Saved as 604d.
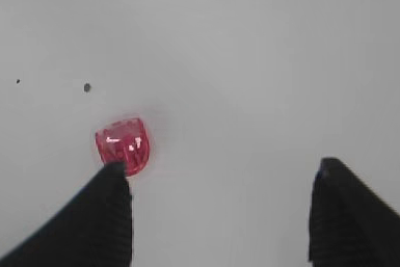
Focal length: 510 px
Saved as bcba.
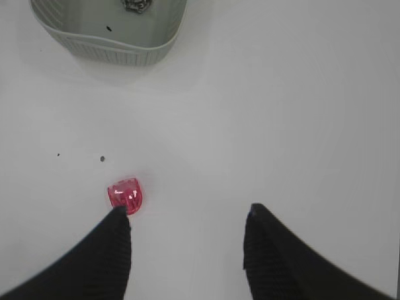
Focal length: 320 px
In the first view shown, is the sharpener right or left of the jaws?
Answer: left
